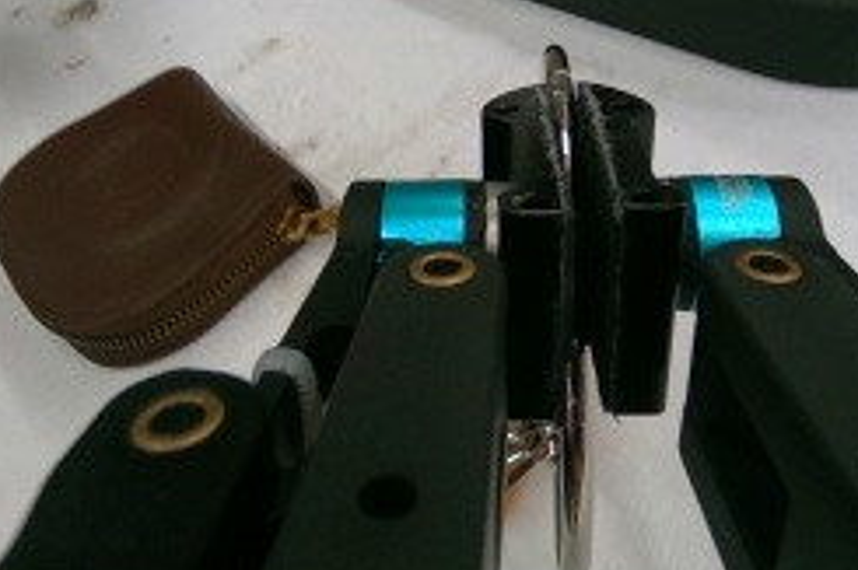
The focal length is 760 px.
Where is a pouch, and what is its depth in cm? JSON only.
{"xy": [152, 208], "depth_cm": 23.0}
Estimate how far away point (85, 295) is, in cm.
21.2
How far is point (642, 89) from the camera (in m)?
0.248
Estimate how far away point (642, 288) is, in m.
0.087
